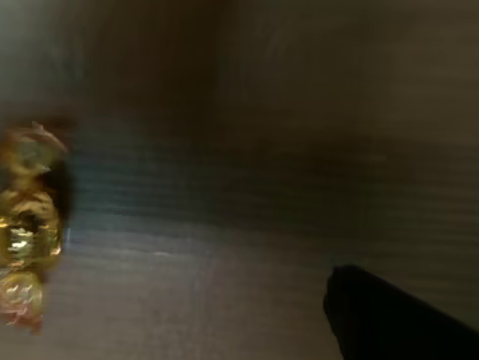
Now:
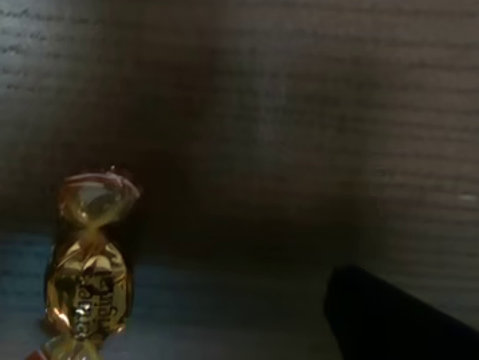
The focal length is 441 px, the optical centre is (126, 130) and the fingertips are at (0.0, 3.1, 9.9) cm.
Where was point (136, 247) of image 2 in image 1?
[73, 188]
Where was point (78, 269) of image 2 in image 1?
[14, 213]
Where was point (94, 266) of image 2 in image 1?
[27, 210]
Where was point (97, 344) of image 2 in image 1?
[37, 274]
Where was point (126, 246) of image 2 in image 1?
[63, 193]
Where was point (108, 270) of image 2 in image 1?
[38, 214]
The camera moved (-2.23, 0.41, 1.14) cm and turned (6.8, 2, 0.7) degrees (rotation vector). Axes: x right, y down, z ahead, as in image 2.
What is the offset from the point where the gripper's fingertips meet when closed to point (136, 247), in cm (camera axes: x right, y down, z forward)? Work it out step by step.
In image 1: (73, 188)
Lens distortion: small
Corrected for the turn = (73, 188) rotated by (-6.8, -2, -0.7) degrees = (57, 244)
Parallax in x = 57 - 136 = -79 px
Pixels from centre = 57 - 126 = -69 px
Depth = (focal length × move right - pixels from centre × move ahead) / parallax = (441 × (-2.23) - (-69) × 1.14) / (-79) = (-983.43 - (-78.66)) / (-79) = -904.77 / (-79) = 11.5 cm
Right of the camera = (x - centre x) × depth / focal length = (136 - 126) × 11.5 / 441 = 0.3 cm
Down from the camera = (y - centre y) × depth / focal length = (247 - 130) × 11.5 / 441 = 3.1 cm
Offset = (right, down, depth) - fingertips = (0.3, 3.1, 11.5) - (0.0, 3.1, 9.9) = (0.3, 0.0, 1.6) cm
Would closing now pinch that exact spot? maybe
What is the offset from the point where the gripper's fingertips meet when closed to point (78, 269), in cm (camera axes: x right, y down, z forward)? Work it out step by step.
In image 1: (14, 213)
Lens distortion: small
Corrected for the turn = (14, 213) rotated by (-6.8, -2, -0.7) degrees = (-5, 271)
Parallax in x = -5 - 78 = -83 px
Pixels from centre = -5 - 126 = -131 px
Depth = (focal length × move right - pixels from centre × move ahead) / parallax = (441 × (-2.23) - (-131) × 1.14) / (-83) = (-983.43 - (-149.34)) / (-83) = -834.09 / (-83) = 10.0 cm
Right of the camera = (x - centre x) × depth / focal length = (78 - 126) × 10.0 / 441 = -1.1 cm
Down from the camera = (y - centre y) × depth / focal length = (269 - 130) × 10.0 / 441 = 3.2 cm
Offset = (right, down, depth) - fingertips = (-1.1, 3.2, 10.0) - (0.0, 3.1, 9.9) = (-1.1, 0.1, 0.1) cm
Would closing now pinch that exact spot? yes
